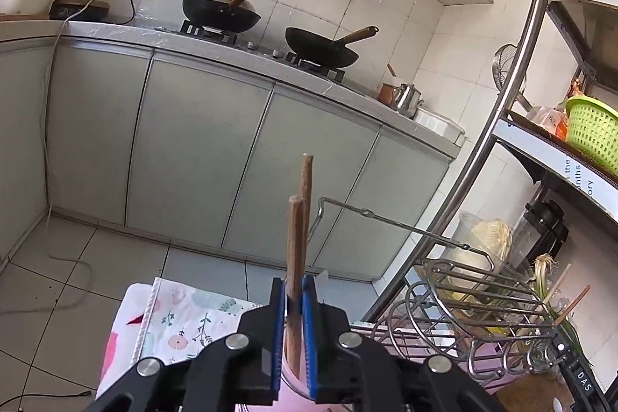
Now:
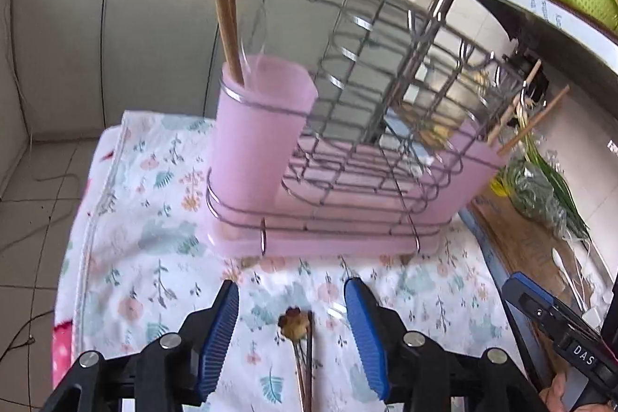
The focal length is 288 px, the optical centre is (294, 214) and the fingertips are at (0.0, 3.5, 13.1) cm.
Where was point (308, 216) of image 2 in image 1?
out of view
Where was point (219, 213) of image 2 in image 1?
out of view
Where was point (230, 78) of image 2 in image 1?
[289, 369]
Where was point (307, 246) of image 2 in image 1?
out of view
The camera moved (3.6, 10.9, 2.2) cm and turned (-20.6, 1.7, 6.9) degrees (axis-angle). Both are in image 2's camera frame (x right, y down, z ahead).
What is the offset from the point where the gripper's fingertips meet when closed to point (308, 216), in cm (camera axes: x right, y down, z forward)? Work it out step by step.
Match in image 1: out of view, so can't triangulate
Depth ≈ 26.6 cm
Right of the camera = (x - centre x) · depth / focal length = (308 - 294) · 26.6 / 288 = 1.3 cm
Down from the camera = (y - centre y) · depth / focal length = (216 - 214) · 26.6 / 288 = 0.2 cm
From the fingertips = (right, down, depth) - fingertips = (1.3, 0.2, 26.6) - (0.0, 3.5, 13.1) = (1.3, -3.3, 13.5) cm
Is that point where the fingertips would close? no
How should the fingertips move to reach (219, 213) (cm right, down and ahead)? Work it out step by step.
Match in image 1: out of view, so can't triangulate
Depth ≈ 23.7 cm
Right of the camera = (x - centre x) · depth / focal length = (219 - 294) · 23.7 / 288 = -6.2 cm
Down from the camera = (y - centre y) · depth / focal length = (213 - 214) · 23.7 / 288 = -0.1 cm
From the fingertips = (right, down, depth) - fingertips = (-6.2, -0.1, 23.7) - (0.0, 3.5, 13.1) = (-6.2, -3.6, 10.6) cm
Is that point where the fingertips would close? no
